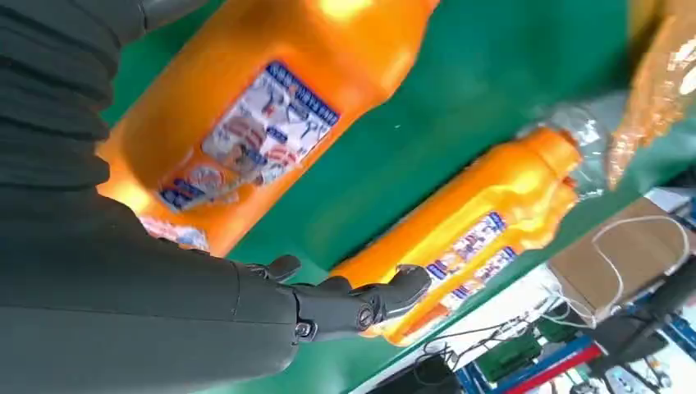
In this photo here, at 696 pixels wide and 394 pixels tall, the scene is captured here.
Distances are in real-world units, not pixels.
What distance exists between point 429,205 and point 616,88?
0.239m

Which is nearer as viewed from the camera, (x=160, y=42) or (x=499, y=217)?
(x=160, y=42)

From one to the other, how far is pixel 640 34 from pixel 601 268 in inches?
18.52

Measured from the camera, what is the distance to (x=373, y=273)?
1.085 feet

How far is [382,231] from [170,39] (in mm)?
256

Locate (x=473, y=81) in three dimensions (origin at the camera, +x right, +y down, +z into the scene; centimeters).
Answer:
(9.7, -9.1, 27.3)

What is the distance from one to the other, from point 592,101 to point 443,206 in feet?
0.660

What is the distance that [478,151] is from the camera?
34.0 centimetres

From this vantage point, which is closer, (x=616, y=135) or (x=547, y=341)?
(x=616, y=135)

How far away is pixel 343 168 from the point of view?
0.914 feet

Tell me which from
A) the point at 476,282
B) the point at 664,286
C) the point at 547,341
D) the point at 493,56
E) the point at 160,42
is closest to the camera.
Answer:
the point at 160,42

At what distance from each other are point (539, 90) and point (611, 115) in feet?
0.482

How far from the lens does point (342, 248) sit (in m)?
0.353

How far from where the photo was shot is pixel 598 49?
31.0 centimetres

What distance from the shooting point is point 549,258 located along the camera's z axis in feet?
2.245

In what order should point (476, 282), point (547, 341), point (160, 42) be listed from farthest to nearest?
point (547, 341)
point (476, 282)
point (160, 42)

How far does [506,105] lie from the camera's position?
0.309 m

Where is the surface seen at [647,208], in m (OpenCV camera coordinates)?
(0.555, 0.016, 0.650)

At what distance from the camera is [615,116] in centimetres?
39.7

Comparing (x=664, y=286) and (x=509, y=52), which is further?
(x=664, y=286)

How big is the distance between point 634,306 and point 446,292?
0.508 metres

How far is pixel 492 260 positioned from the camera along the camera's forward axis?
384 mm

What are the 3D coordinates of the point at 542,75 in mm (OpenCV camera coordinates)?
(166, -106, 302)
